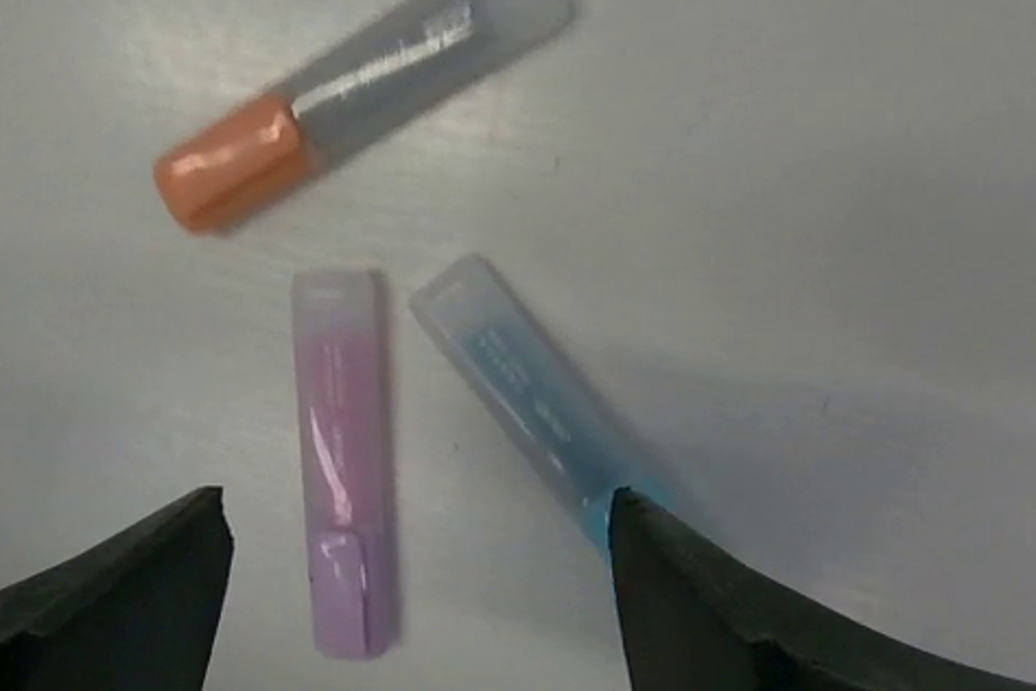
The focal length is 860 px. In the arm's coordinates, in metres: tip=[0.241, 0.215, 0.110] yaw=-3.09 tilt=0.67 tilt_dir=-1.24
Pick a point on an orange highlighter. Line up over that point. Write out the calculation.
Orange highlighter: pixel (501, 3)
Where the gripper would land: (499, 399)
Error right in the image ≈ 0.000 m
Error up in the image ≈ 0.098 m
Image right, in the arm's axes = (cos(yaw), sin(yaw)) = (cos(-3.09), sin(-3.09)) = (-0.999, -0.052)
Image up, in the arm's axes = (-sin(yaw), cos(yaw)) = (0.052, -0.999)
Move = error right × image right + error up × image up = 0.000 × (-0.999, -0.052) + 0.098 × (0.052, -0.999) = (0.005, -0.098) m
Target = tip + move = (0.241, 0.215) + (0.005, -0.098) = (0.246, 0.117) m
Length of the move = √(0.005² + (-0.098)²) = 0.098 m
Lined up before the move (within 0.02 m)? 0.098 ≥ 0.02, so no
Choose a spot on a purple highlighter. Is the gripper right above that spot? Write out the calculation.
Purple highlighter: pixel (339, 350)
Where the gripper would land: (499, 399)
Error right in the image ≈ -0.047 m
Error up in the image ≈ 0.010 m
Image right, in the arm's axes = (cos(yaw), sin(yaw)) = (cos(-3.09), sin(-3.09)) = (-0.999, -0.052)
Image up, in the arm's axes = (-sin(yaw), cos(yaw)) = (0.052, -0.999)
Move = error right × image right + error up × image up = -0.047 × (-0.999, -0.052) + 0.010 × (0.052, -0.999) = (0.047, -0.008) m
Target = tip + move = (0.241, 0.215) + (0.047, -0.008) = (0.288, 0.207) m
Length of the move = √(0.047² + (-0.008)²) = 0.048 m
Lined up (within 0.02 m)? 0.048 ≥ 0.02, so no
